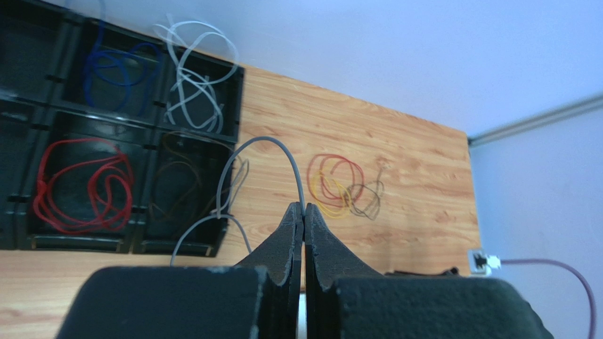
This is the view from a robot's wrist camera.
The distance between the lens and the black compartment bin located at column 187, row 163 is 0.52 meters.
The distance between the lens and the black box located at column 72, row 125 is 0.41 meters.
